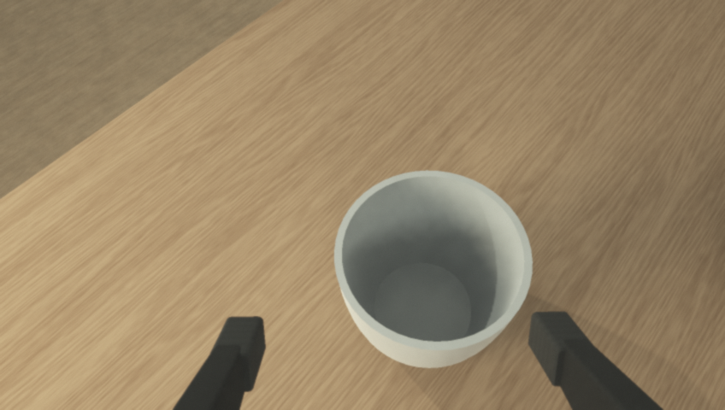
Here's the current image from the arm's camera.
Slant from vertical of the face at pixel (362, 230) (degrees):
2 deg
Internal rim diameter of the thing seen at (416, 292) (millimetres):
87 mm
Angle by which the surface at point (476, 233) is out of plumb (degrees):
5 deg
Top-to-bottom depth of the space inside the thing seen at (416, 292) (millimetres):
86 mm
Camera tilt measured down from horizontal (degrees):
59 deg
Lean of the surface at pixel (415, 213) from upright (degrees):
5 deg
